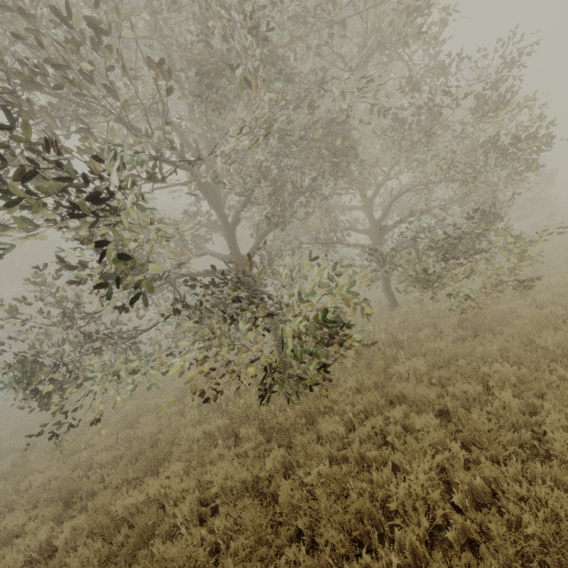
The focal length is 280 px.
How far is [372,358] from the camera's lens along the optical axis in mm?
8289

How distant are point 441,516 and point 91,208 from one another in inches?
255

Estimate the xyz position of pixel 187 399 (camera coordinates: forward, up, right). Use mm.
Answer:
(10438, -4257, -3539)

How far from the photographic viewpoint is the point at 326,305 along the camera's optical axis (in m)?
5.61

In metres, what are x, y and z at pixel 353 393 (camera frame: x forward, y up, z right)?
(6.99, -2.70, 1.72)

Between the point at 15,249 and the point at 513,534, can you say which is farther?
the point at 15,249

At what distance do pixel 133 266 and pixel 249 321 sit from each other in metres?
2.72

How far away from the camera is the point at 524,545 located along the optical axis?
2.89 m

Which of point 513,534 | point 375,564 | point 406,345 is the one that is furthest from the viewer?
point 406,345

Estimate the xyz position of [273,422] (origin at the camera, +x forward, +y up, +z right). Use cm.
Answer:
(653, -319, -23)

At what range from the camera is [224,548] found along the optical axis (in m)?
4.42

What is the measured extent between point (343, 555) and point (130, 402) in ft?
40.8

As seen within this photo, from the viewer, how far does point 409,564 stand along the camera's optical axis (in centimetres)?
320

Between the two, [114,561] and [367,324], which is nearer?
[114,561]

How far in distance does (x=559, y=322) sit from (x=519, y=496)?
470 centimetres

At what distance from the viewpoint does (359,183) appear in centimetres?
859

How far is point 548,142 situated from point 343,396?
8.26 metres

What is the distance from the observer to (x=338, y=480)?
4.55m

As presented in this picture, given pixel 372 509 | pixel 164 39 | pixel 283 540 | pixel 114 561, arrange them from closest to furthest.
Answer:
pixel 372 509
pixel 283 540
pixel 114 561
pixel 164 39

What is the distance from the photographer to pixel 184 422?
8742 mm

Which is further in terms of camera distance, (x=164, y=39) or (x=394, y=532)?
(x=164, y=39)

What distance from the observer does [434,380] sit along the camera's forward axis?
21.1 feet

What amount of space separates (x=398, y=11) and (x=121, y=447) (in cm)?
1359
